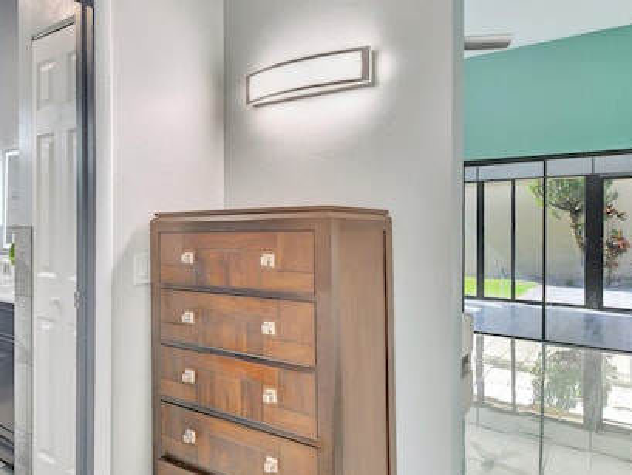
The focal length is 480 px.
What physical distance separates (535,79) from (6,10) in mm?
5284

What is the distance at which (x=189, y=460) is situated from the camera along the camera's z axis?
1.83 m

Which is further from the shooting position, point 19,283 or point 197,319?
point 19,283

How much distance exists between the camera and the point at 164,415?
6.27ft

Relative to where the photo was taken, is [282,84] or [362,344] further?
[282,84]

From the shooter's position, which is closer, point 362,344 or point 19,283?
point 362,344

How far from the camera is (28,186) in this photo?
233 cm

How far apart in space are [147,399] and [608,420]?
116 inches

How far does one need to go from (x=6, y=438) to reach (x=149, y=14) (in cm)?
232

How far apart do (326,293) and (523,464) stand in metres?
1.86

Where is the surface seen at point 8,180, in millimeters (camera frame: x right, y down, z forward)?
(-2408, -443, 3780)

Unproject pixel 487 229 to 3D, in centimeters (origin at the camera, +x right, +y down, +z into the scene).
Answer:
(225, -9, 623)

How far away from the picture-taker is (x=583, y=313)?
5.55 m

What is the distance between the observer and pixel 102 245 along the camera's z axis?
6.17 ft

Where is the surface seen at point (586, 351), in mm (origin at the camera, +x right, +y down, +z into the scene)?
(2863, 1215, 4967)

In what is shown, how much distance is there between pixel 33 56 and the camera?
2.31m

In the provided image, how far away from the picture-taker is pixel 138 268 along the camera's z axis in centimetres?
199

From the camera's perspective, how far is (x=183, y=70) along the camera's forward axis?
2194 mm

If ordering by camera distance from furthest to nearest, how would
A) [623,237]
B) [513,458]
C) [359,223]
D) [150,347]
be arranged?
[623,237], [513,458], [150,347], [359,223]

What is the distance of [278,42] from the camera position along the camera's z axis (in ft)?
7.16

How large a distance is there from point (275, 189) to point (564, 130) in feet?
14.8

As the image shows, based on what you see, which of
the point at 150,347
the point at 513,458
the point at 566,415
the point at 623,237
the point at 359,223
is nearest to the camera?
the point at 359,223

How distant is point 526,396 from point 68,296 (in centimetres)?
322
